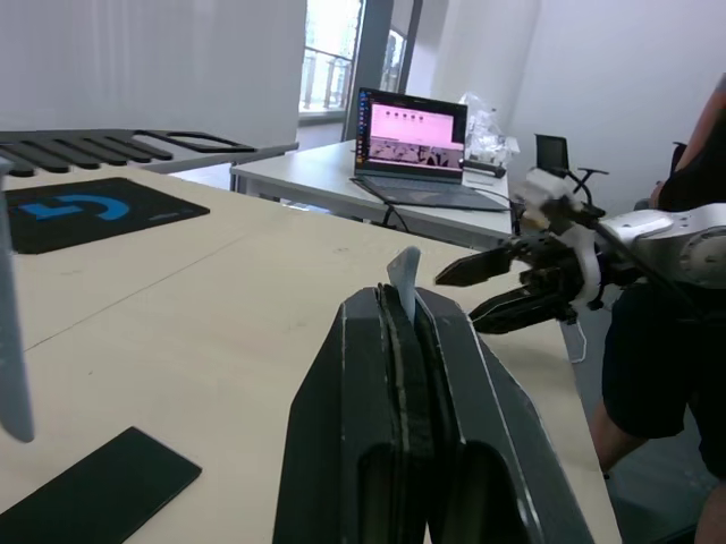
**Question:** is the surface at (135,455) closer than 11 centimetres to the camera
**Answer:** No.

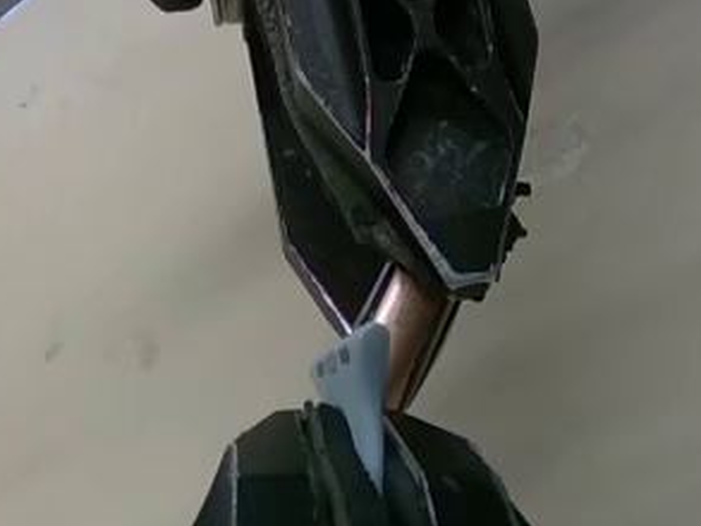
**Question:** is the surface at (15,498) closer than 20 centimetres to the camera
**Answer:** No.

